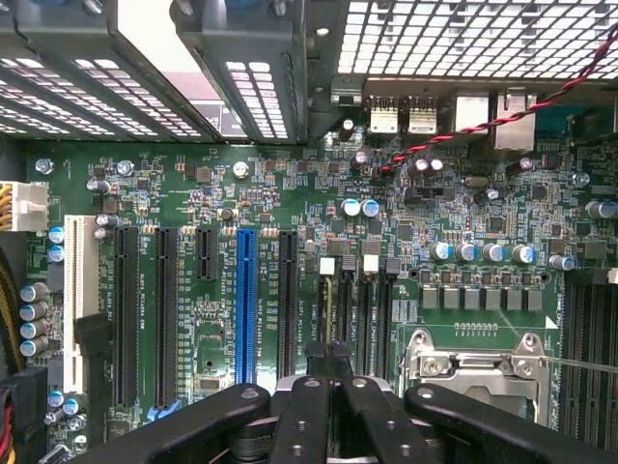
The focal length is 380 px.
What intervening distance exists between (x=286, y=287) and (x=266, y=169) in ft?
0.197

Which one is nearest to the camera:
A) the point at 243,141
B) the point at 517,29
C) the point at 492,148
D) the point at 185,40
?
the point at 185,40

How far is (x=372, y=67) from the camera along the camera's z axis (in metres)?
0.146

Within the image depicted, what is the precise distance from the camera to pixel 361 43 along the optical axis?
0.128 m

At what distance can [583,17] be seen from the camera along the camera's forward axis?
0.360 feet

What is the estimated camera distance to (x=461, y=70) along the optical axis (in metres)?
0.147

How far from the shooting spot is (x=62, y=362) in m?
0.192

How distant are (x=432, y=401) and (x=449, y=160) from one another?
13.0 cm

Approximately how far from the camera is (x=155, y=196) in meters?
0.193

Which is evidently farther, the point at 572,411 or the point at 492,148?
the point at 572,411

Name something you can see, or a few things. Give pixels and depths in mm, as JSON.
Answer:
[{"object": "green motherboard", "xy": [291, 222], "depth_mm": 193}]

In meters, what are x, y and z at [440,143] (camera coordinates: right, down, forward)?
(0.065, -0.046, 0.186)

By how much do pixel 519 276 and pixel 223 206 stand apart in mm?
154

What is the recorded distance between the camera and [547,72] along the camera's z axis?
0.147 metres

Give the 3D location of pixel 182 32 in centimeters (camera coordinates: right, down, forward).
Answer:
(-2.8, -4.5, 8.3)

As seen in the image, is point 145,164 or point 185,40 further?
point 145,164

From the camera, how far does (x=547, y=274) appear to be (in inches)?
7.56

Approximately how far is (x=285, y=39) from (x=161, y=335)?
0.156 metres
